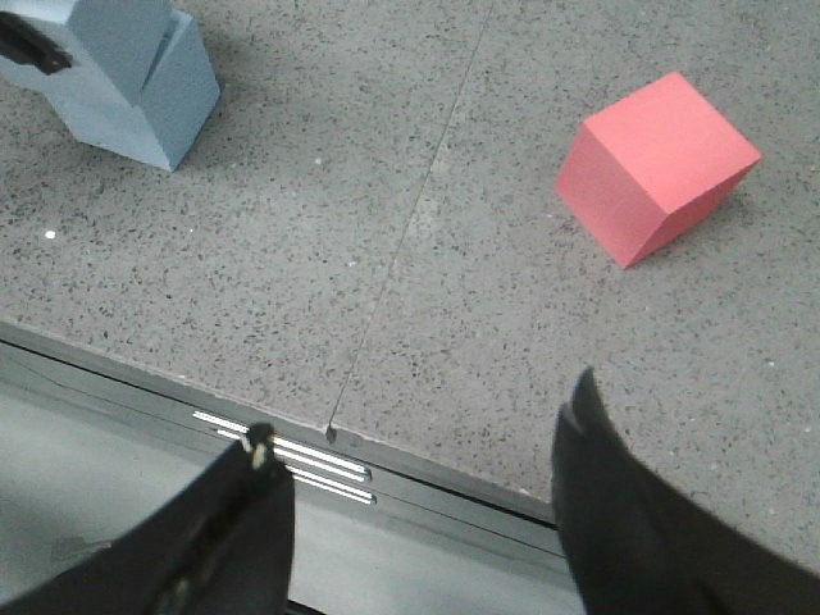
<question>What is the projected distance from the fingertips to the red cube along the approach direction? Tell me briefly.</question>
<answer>Still 7.9 inches.</answer>
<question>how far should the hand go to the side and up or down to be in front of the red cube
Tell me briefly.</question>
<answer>4.4 inches right and 1.0 inches up to line up with the red cube.</answer>
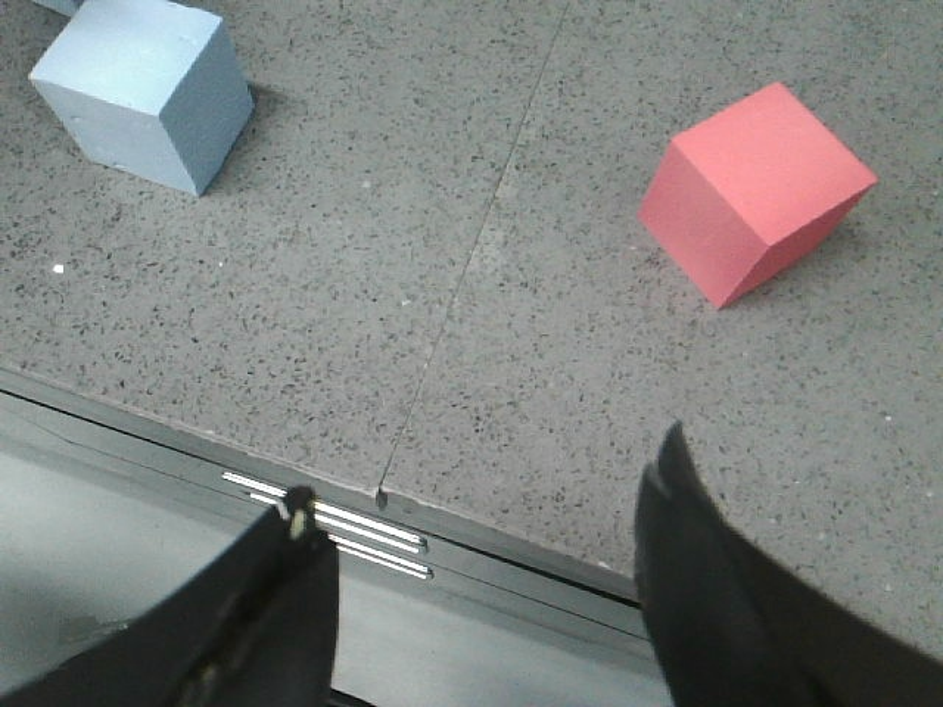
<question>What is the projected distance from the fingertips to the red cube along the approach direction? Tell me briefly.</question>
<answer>Still 7.9 inches.</answer>
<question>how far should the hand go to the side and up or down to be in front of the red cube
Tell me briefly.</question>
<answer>4.4 inches right and 0.9 inches up to line up with the red cube.</answer>
